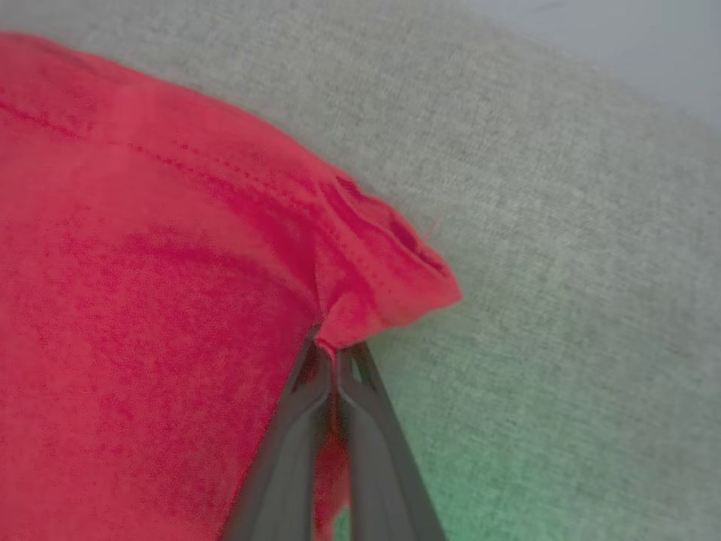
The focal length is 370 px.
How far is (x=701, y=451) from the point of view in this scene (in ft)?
0.353

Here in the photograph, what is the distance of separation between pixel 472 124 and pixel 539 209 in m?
0.032

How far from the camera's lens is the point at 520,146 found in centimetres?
11.7

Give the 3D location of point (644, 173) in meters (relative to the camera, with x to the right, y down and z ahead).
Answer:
(0.088, -0.030, 0.121)

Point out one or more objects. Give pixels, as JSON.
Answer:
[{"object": "garment", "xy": [371, 279]}]

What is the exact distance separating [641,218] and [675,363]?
43mm

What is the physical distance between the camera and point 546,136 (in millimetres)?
119

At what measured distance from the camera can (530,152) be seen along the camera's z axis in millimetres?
117

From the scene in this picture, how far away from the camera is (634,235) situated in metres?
0.117

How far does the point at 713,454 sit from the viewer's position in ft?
0.355

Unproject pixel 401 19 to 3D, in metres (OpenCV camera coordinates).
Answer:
(0.013, -0.082, 0.120)

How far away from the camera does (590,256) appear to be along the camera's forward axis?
114 mm

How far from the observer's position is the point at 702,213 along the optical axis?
12.1cm
